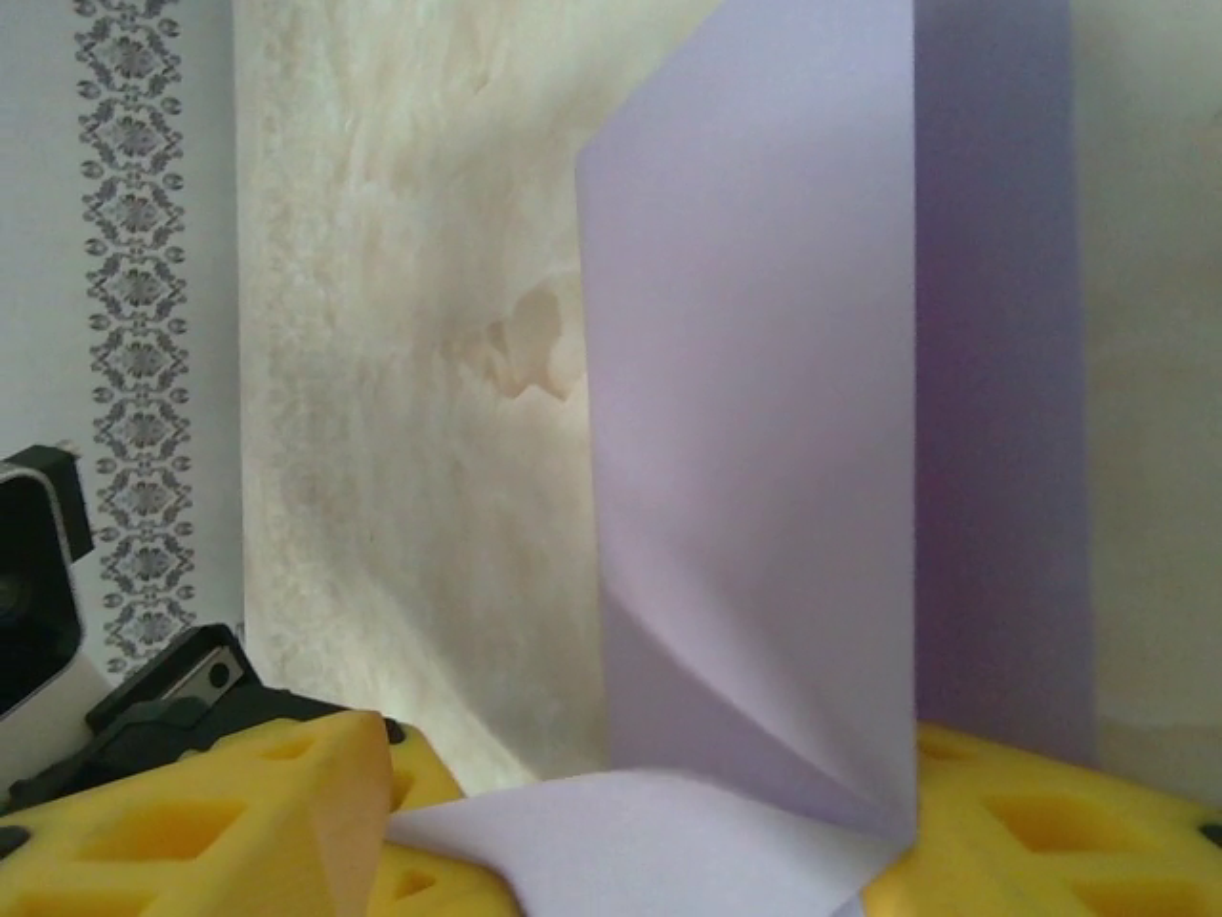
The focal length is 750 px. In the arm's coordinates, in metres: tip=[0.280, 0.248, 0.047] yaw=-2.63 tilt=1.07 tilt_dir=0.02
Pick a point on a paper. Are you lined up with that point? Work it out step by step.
Paper: pixel (791, 516)
Where the gripper would land if lowered vertically: (738, 718)
Gap right in the image ~ 0.013 m
Gap up in the image ~ 0.029 m
Image right, in the arm's axes = (cos(yaw), sin(yaw)) = (cos(-2.63), sin(-2.63)) = (-0.872, -0.490)
Image up, in the arm's axes = (-sin(yaw), cos(yaw)) = (0.490, -0.872)
Move = gap right * image right + gap up * image up = 0.013 * (-0.872, -0.490) + 0.029 * (0.490, -0.872) = (0.003, -0.032) m
New position = tip + move = (0.280, 0.248) + (0.003, -0.032) = (0.283, 0.216) m
Distance to move = sqrt(0.003**2 + (-0.032)**2) = 0.032 m
Lined up (within 0.02 m)? 0.032 >= 0.02, so no
